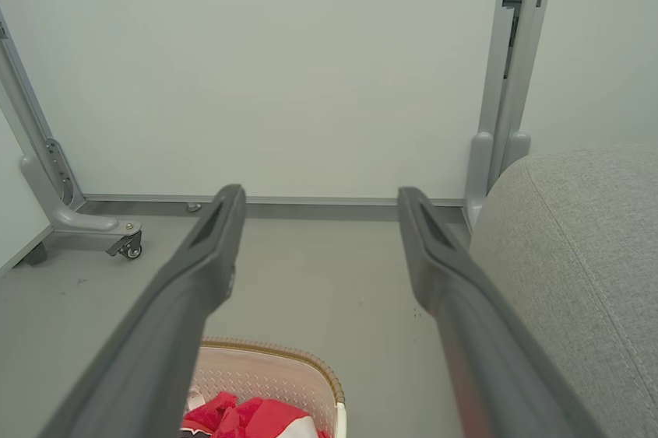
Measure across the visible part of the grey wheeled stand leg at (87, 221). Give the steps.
Actual span ≈ 26.2 cm
Edges: (29, 184), (139, 254)
Span in the image = √((139 − 29)² + (254 − 184)²) = 130 px
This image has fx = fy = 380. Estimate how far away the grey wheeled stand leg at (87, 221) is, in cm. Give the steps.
Distance from the camera = focal length × actual span / span in the image = 380 × 26.2 / 130 = 76.6 cm
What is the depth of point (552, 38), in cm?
61.3
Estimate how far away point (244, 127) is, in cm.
77.6
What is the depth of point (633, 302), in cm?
25.9
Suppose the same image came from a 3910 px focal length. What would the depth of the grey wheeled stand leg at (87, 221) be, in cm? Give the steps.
Distance from the camera = focal length × actual span / span in the image = 3910 × 26.2 / 130 = 788.0 cm
